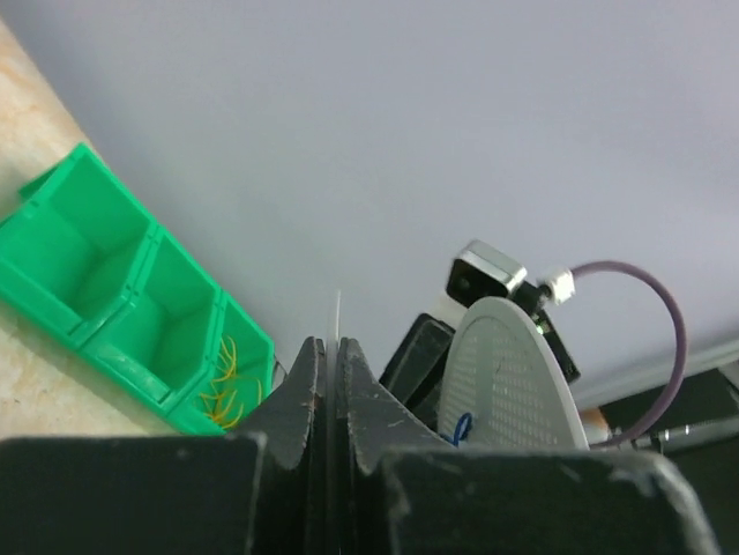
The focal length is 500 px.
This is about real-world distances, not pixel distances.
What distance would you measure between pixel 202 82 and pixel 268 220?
0.22 m

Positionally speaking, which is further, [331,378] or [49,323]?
[49,323]

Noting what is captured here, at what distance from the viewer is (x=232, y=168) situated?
2.388 ft

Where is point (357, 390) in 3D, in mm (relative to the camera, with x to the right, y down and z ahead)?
(-3, 22, 97)

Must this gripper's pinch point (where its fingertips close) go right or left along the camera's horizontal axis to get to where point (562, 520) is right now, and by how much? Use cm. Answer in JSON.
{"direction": "right", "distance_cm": 2.4}

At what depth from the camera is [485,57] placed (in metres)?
0.67

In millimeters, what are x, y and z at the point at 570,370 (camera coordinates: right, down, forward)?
(151, 70, 389)

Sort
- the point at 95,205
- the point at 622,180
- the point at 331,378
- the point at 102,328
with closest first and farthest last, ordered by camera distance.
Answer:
the point at 331,378 → the point at 102,328 → the point at 95,205 → the point at 622,180

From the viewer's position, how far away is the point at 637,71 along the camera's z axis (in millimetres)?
672

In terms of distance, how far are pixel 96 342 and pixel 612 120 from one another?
0.69m

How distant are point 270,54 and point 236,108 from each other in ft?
0.29

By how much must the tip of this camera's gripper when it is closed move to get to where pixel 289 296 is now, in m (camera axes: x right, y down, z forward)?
(-0.123, 0.012, 0.672)

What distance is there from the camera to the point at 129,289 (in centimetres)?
47.7

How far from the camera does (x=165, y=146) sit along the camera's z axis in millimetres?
712

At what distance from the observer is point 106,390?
498 millimetres

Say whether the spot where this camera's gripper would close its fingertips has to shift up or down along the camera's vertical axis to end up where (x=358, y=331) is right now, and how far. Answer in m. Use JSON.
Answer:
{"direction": "down", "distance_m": 0.072}

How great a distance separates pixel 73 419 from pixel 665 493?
52.3 centimetres

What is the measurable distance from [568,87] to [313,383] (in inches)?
27.51

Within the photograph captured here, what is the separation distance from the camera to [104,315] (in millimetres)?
455

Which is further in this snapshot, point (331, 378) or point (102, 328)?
point (102, 328)

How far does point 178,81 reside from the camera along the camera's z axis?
0.67 metres

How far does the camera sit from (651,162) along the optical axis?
726 millimetres

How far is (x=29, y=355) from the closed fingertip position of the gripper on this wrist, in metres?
0.41

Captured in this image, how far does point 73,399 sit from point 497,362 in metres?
0.44

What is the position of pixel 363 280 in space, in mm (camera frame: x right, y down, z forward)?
(-12, 5, 808)

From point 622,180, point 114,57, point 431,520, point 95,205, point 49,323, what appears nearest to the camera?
point 431,520

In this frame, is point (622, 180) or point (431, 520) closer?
point (431, 520)
